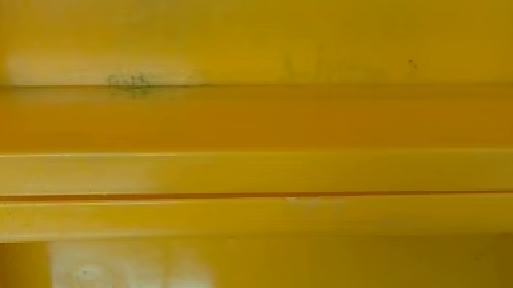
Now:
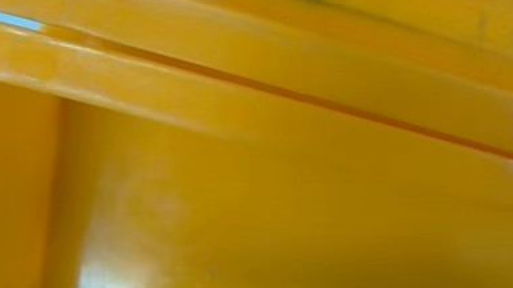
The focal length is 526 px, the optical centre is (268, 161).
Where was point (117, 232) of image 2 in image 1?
out of view
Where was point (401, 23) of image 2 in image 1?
[221, 83]
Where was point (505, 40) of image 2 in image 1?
[313, 72]
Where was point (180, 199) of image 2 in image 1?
[100, 266]
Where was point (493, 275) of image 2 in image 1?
[383, 260]
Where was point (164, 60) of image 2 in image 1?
out of view
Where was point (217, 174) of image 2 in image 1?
[122, 239]
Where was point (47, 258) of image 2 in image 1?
out of view
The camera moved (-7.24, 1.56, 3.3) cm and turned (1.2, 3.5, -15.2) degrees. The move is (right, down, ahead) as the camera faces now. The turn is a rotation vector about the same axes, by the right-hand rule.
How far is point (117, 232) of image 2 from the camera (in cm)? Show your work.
Same point in image 1: out of view, so can't triangulate
Estimated depth ≈ 22.2 cm
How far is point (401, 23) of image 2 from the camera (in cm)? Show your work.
Same point in image 1: (221, 83)
Lens distortion: small
Corrected for the turn = (221, 83) rotated by (-1.2, -3.5, 15.2) degrees = (210, 80)
Parallax in x = 210 - 401 = -191 px
Pixels from centre = 210 - 268 = -58 px
Depth = (focal length * move right - pixels from centre * move ahead) / parallax = (526 * (-7.24) - (-58) * 3.3) / (-191) = (-3808.24 - (-191.4)) / (-191) = -3616.84 / (-191) = 18.9 cm
